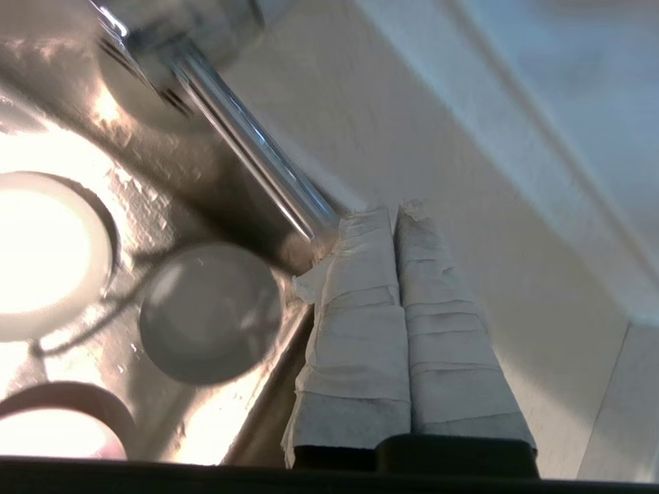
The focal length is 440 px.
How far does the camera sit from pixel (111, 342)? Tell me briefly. Along the camera's viewing axis, pixel (111, 342) is 38.8 cm out.
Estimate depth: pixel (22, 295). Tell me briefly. In camera coordinates, pixel (22, 295) has a depth of 35.6 cm.
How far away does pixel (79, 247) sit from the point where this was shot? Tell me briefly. Pixel (79, 247) appears at a camera distance of 37.6 cm.
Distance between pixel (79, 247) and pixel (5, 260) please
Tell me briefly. Pixel (79, 247) and pixel (5, 260) are 5.1 cm apart.
